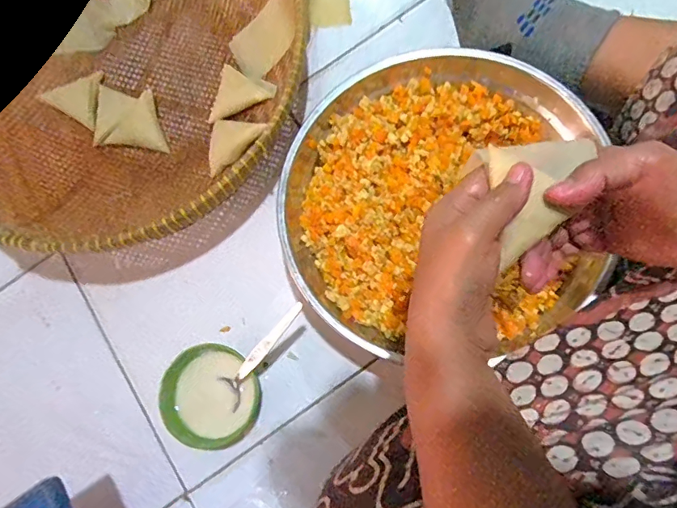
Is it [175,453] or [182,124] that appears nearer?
[175,453]

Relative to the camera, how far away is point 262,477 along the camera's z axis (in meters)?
0.45

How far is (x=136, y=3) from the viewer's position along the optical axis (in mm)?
592

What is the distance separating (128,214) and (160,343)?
0.14m

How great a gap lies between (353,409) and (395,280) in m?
0.14

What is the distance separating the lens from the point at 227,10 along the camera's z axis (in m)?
0.57

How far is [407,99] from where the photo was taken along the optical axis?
46.1 centimetres

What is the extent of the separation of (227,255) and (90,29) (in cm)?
34.8

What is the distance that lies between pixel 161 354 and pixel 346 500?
0.28 metres

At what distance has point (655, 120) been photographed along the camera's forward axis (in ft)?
1.35

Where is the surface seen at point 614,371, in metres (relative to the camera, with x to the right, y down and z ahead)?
(0.183, 0.078, 0.313)

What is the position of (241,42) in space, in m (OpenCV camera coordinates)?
(-0.115, -0.250, 0.560)

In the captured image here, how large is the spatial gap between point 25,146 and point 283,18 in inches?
12.86

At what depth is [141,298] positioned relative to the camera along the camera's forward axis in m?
0.52

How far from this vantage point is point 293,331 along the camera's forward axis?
0.48 metres

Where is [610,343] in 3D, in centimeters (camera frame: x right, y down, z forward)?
(18.9, 6.2, 32.9)

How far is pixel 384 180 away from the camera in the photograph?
1.455 ft

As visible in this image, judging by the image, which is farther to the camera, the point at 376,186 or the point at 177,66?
the point at 177,66

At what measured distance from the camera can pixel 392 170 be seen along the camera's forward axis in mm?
447

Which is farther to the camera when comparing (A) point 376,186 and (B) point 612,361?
(A) point 376,186

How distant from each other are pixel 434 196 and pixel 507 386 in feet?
0.61

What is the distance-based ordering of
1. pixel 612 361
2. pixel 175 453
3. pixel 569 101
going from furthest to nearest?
pixel 175 453
pixel 569 101
pixel 612 361

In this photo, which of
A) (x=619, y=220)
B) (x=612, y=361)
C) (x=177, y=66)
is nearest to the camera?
(x=619, y=220)
